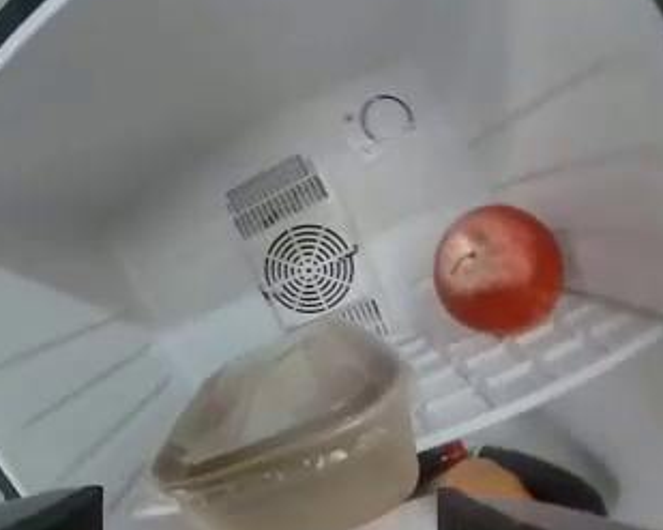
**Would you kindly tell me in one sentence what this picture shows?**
It shows the inside of a white, fridge-like compartment holding a round fruit, a translucent container and a few partly hidden items.

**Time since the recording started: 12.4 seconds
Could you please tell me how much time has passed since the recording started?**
12.4 seconds have passed since the recording started.

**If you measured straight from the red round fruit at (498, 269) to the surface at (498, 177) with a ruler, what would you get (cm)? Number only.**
11.1

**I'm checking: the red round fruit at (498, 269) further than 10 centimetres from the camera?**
yes

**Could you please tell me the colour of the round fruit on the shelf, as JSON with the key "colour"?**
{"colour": "red"}

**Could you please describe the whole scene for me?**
The view is tilted and looks into a white, fridge-like compartment with a round vent grille on its back wall. A round red fruit rests on a white slatted shelf, and a translucent covered container sits in the foreground. Below the shelf, some dark and orange-tan items are partly visible.

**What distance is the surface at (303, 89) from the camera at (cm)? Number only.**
27.5

